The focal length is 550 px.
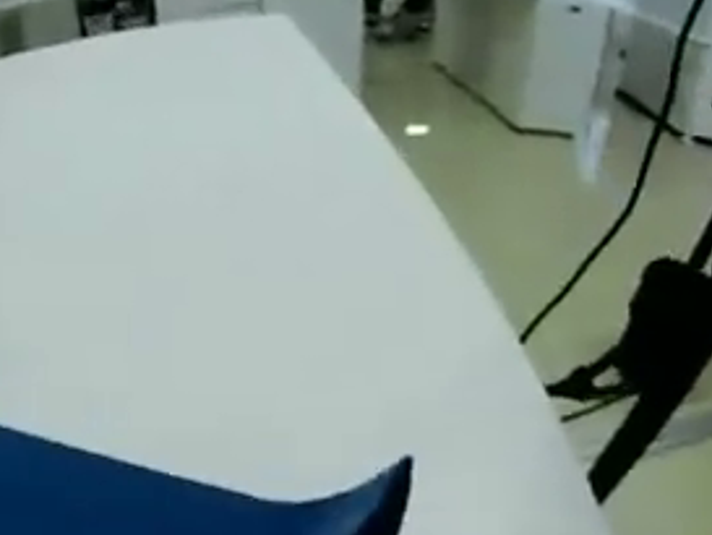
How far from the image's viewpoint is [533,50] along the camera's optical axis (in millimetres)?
2345

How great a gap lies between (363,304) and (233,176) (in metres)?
0.15

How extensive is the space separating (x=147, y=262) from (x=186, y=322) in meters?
0.06

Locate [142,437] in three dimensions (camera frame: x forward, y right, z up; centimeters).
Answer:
(19.3, -8.1, -6.4)

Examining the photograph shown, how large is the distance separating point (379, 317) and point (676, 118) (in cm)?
363.1

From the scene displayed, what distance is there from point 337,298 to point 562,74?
259.8cm

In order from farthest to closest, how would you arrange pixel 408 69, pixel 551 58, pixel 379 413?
pixel 408 69 → pixel 551 58 → pixel 379 413

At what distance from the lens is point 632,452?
1.383ft

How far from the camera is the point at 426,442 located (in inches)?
8.02

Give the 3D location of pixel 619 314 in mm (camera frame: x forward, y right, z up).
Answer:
(1579, 820, -102)

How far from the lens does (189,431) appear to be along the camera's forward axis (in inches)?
7.79

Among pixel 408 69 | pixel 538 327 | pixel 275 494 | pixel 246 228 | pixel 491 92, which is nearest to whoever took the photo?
pixel 275 494

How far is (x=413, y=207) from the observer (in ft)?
1.14

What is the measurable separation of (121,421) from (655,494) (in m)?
1.26

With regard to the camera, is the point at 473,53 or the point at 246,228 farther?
the point at 473,53

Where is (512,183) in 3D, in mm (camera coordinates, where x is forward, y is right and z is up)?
(2159, 632, 350)

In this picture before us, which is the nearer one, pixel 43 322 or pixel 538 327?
pixel 43 322

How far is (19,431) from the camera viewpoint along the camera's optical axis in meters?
0.19

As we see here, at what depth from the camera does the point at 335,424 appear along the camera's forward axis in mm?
208

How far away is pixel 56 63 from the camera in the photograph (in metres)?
0.66

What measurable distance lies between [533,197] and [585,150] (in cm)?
77.2

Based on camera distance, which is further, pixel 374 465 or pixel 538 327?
pixel 538 327

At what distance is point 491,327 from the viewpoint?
0.860 feet
